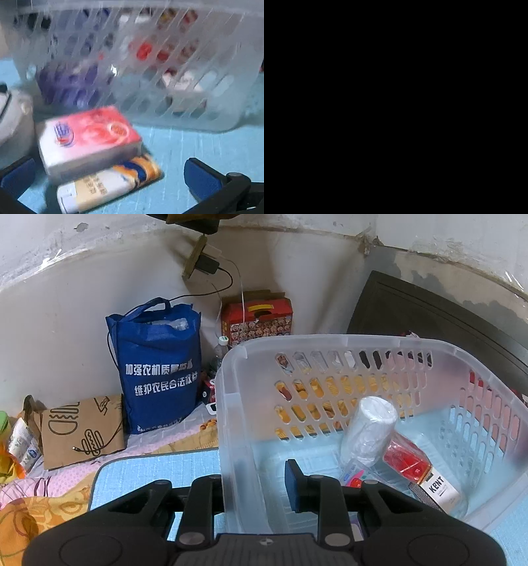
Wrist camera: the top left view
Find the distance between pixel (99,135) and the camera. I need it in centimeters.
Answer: about 16.9 centimeters
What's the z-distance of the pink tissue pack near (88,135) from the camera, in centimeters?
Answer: about 16.6 centimeters
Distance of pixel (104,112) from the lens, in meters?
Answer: about 0.192 meters
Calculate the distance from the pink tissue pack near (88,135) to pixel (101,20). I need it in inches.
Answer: about 3.3 inches
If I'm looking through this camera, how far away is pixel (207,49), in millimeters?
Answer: about 160 millimeters
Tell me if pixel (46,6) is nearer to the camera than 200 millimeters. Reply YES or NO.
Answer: YES
